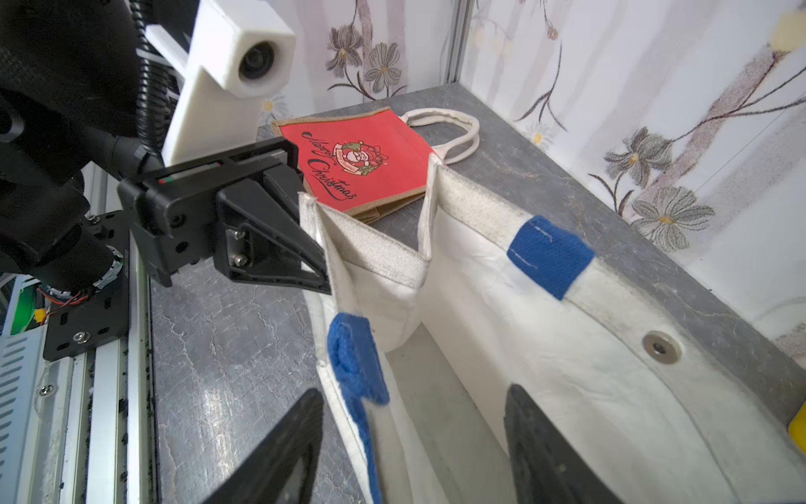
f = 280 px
> How far is the canvas bag at (488,258) laterally from where the fingertips are (centimetres)? Just the number. Use signs: + is left.
-5.5
> Work out how far the canvas bag at (488,258) is from the camera's viewpoint. (in centimetres) Just the number.
20.1
